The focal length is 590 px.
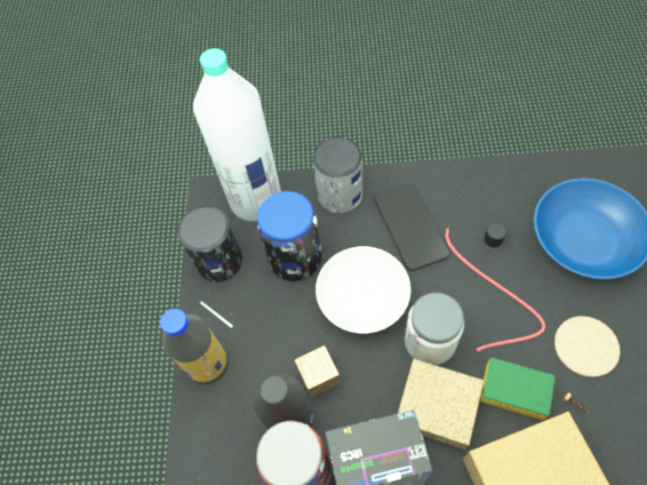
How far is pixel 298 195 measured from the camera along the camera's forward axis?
823 mm

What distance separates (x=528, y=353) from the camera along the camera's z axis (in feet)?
2.730

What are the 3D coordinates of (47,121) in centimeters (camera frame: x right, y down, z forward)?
(-94.6, -41.6, 204.1)

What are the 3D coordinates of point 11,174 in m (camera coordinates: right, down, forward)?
(-1.015, -0.221, 1.940)

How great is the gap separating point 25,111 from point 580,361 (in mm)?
1975

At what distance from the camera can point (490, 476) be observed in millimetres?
704

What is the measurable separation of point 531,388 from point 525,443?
87 mm

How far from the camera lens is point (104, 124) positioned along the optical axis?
6.617 feet

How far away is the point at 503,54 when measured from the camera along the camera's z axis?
2.056 m

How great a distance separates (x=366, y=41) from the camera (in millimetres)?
2129

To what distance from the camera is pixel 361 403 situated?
814 mm

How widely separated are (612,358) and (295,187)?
54.8 cm

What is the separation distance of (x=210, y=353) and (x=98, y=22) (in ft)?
6.317

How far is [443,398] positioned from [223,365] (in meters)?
0.307

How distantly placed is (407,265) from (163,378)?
3.059 feet

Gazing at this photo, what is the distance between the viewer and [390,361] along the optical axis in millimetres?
840

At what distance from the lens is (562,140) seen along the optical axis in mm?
1865

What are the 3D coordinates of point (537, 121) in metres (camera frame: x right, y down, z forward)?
(0.695, -0.394, 1.908)
